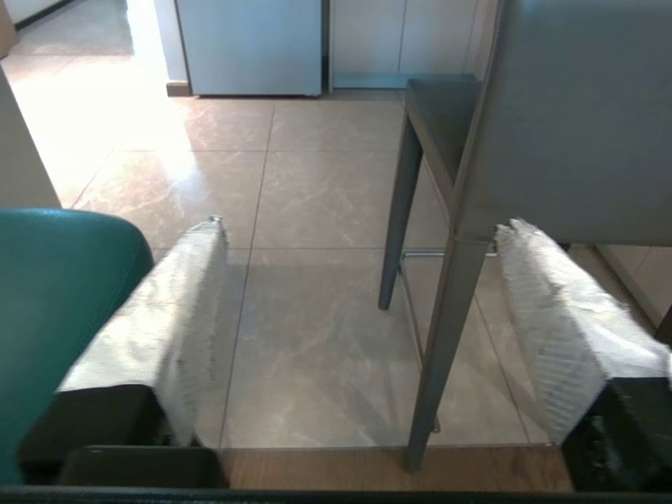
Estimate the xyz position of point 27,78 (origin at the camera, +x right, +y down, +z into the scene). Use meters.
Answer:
(-1.606, -0.902, 2.299)

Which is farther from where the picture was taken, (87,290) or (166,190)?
(166,190)

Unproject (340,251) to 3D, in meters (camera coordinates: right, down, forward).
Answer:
(0.011, -0.001, 1.339)

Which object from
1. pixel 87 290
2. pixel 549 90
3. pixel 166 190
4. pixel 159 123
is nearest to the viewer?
pixel 87 290

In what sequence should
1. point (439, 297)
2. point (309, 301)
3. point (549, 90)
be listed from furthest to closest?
point (309, 301) > point (439, 297) > point (549, 90)

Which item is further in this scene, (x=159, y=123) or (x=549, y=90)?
(x=159, y=123)

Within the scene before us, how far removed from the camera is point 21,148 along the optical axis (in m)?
1.056

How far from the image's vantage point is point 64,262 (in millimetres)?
359

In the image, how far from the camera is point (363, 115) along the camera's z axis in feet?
6.763

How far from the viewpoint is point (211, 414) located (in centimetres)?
93.0

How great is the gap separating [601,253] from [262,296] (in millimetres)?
978

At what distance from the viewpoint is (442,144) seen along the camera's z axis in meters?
0.638

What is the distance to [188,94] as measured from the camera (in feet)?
7.167

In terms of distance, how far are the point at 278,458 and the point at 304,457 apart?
5.1cm

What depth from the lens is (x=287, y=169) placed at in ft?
5.536

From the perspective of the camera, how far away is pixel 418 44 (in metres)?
2.159

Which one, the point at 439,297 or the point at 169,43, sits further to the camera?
the point at 169,43

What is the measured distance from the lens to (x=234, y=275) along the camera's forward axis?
1246 mm

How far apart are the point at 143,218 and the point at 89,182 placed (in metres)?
0.326

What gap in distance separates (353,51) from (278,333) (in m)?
1.584

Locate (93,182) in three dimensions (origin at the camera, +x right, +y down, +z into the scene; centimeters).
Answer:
(-86.4, -24.8, 158.0)

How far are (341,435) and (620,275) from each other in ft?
2.895

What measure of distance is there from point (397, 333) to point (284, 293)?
0.313 metres
